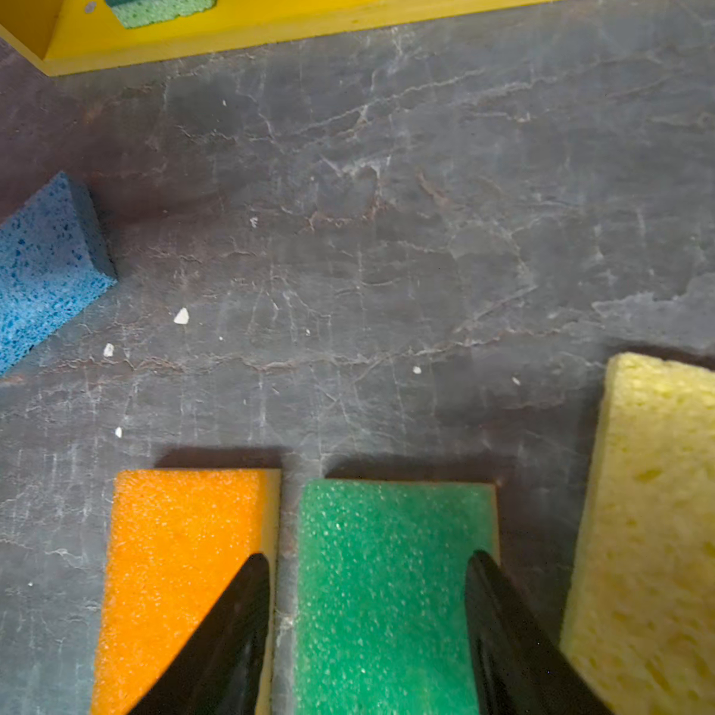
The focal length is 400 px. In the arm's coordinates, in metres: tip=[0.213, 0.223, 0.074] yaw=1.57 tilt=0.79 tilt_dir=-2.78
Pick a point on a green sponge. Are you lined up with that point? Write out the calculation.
Green sponge: at (389, 542)
Going straight down, the gripper lands at: (400, 541)
Gap right in the picture ~ -0.003 m
Gap up in the picture ~ 0.000 m
Picture right, in the arm's axes = (cos(yaw), sin(yaw)) = (cos(1.57), sin(1.57)) = (0.001, 1.000)
Picture up, in the arm's axes = (-sin(yaw), cos(yaw)) = (-1.000, 0.001)
Move = gap right * picture right + gap up * picture up = -0.003 * (0.001, 1.000) + 0.000 * (-1.000, 0.001) = (0.000, -0.003) m
New position = tip + move = (0.213, 0.223) + (0.000, -0.003) = (0.213, 0.220) m
Length of the move = sqrt(0.000**2 + (-0.003)**2) = 0.003 m
Lined up (within 0.02 m)? 0.003 < 0.02, so yes
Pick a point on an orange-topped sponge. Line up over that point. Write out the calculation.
Orange-topped sponge: at (191, 522)
Going straight down, the gripper lands at: (400, 541)
Gap right in the picture ~ -0.084 m
Gap up in the picture ~ 0.003 m
Picture right, in the arm's axes = (cos(yaw), sin(yaw)) = (cos(1.57), sin(1.57)) = (0.001, 1.000)
Picture up, in the arm's axes = (-sin(yaw), cos(yaw)) = (-1.000, 0.001)
Move = gap right * picture right + gap up * picture up = -0.084 * (0.001, 1.000) + 0.003 * (-1.000, 0.001) = (-0.003, -0.084) m
New position = tip + move = (0.213, 0.223) + (-0.003, -0.084) = (0.210, 0.139) m
Length of the move = sqrt((-0.003)**2 + (-0.084)**2) = 0.084 m
Lined up to begin with (within 0.02 m)? 0.084 >= 0.02, so no
